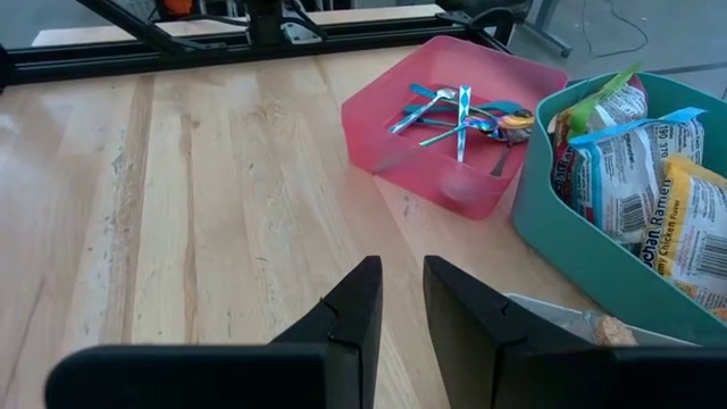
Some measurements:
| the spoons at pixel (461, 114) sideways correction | Right by 11 cm |
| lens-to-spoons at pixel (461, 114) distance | 47 cm |
